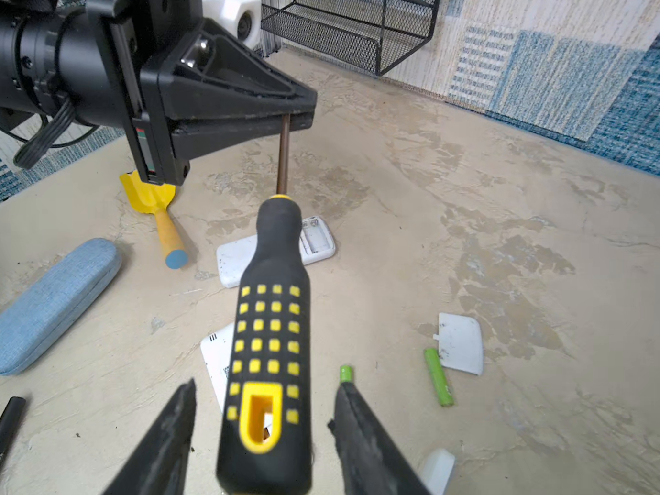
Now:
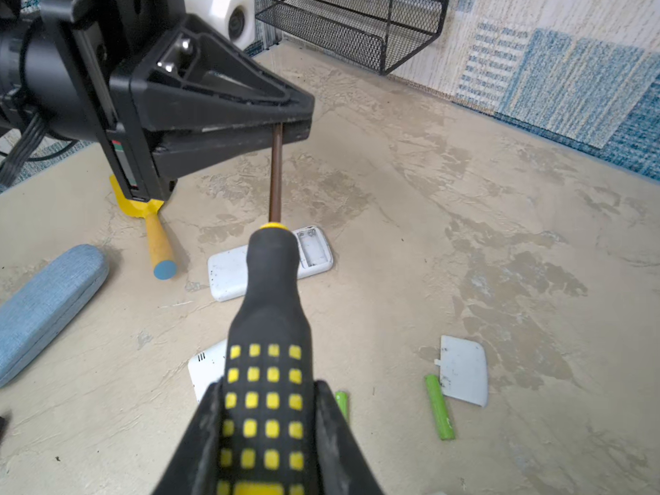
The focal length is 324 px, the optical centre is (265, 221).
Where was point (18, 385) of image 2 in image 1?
[37, 370]
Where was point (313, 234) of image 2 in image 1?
[315, 224]
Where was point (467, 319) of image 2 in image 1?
[462, 297]
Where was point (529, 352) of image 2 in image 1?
[521, 325]
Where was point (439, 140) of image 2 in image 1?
[433, 136]
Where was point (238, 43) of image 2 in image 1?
[247, 44]
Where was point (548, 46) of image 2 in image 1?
[533, 46]
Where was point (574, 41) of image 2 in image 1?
[556, 41]
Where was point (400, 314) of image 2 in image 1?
[399, 295]
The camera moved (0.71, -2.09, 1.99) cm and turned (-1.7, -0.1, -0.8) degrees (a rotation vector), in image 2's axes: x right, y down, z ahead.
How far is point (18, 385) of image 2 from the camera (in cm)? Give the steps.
In image 1: (37, 370)
Lens distortion: small, but non-square pixels can throw off triangulation
Depth ≈ 32.1 cm
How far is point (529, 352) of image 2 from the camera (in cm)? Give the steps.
In image 1: (521, 325)
Lens distortion: small, but non-square pixels can throw off triangulation
Depth ≈ 27.7 cm
